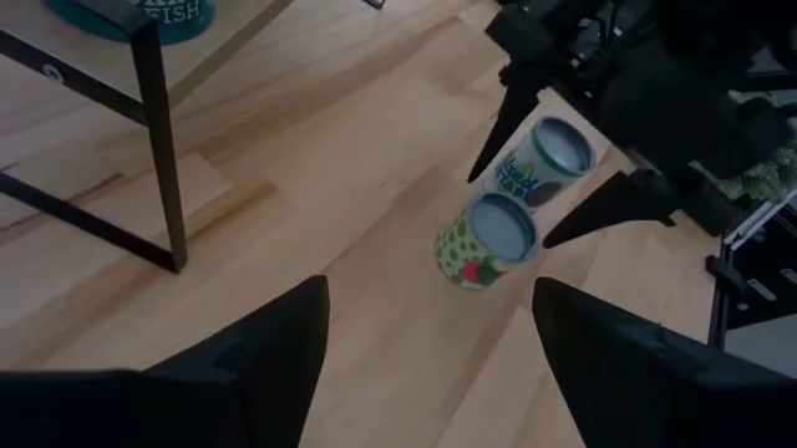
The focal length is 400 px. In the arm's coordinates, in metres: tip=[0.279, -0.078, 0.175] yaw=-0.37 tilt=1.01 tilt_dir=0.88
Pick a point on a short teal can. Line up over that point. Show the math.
Short teal can: pixel (189, 18)
Spot straight below the gripper: (286, 407)
Gap right in the image ~ -0.091 m
Gap up in the image ~ 0.114 m
Image right, in the arm's axes = (cos(yaw), sin(yaw)) = (cos(-0.37), sin(-0.37)) = (0.932, -0.362)
Image up, in the arm's axes = (-sin(yaw), cos(yaw)) = (0.362, 0.932)
Move = gap right * image right + gap up * image up = -0.091 * (0.932, -0.362) + 0.114 * (0.362, 0.932) = (-0.044, 0.139) m
New position = tip + move = (0.279, -0.078) + (-0.044, 0.139) = (0.235, 0.061) m
Length of the move = sqrt((-0.044)**2 + 0.139**2) = 0.146 m
Lined up before the move (within 0.02 m)? 0.146 >= 0.02, so no
